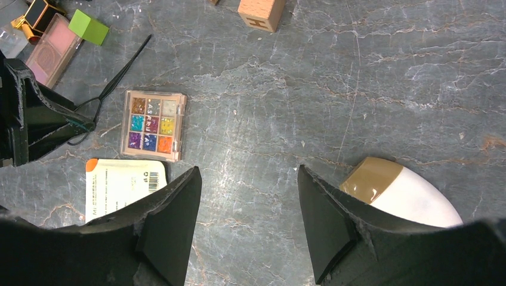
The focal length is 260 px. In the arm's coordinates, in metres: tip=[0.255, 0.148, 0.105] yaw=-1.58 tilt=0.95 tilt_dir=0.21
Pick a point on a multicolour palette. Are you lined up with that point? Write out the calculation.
Multicolour palette: pixel (153, 108)
Where the gripper would land if lowered vertically: (280, 164)
Error right in the image ≈ -0.136 m
Error up in the image ≈ 0.058 m
Image right, in the arm's axes = (cos(yaw), sin(yaw)) = (cos(-1.58), sin(-1.58)) = (-0.009, -1.000)
Image up, in the arm's axes = (-sin(yaw), cos(yaw)) = (1.000, -0.009)
Move = error right × image right + error up × image up = -0.136 × (-0.009, -1.000) + 0.058 × (1.000, -0.009) = (0.059, 0.135) m
Target = tip + move = (0.255, 0.148) + (0.059, 0.135) = (0.314, 0.283) m
Distance to move = √(0.059² + 0.135²) = 0.147 m
Lined up (within 0.02 m)? 0.147 ≥ 0.02, so no
